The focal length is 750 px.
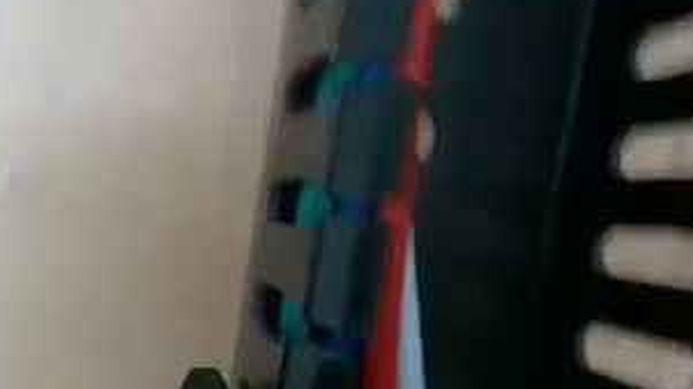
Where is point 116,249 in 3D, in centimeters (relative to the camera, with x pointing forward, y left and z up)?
(11.5, 3.7, -0.9)

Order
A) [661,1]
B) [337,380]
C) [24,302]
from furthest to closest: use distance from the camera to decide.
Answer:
[661,1], [24,302], [337,380]

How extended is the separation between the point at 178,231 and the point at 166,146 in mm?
14

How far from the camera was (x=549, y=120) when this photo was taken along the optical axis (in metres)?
0.133

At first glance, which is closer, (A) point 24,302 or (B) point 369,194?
(B) point 369,194

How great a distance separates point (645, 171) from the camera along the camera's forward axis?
0.431 feet

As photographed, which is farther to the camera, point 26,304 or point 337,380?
point 26,304

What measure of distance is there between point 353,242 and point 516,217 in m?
0.057

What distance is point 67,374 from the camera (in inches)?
4.42

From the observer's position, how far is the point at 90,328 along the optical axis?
0.372ft

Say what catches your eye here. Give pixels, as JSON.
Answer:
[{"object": "cables", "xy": [360, 206]}]

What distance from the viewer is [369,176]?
3.23 inches

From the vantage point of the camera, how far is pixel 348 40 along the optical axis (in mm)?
84

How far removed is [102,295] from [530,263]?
2.82 inches

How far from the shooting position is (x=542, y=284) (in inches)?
5.24

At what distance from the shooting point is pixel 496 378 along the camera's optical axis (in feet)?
0.427

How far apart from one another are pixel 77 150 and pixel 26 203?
12mm

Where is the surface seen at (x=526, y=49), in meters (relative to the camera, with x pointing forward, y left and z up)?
(0.132, -0.028, 0.023)
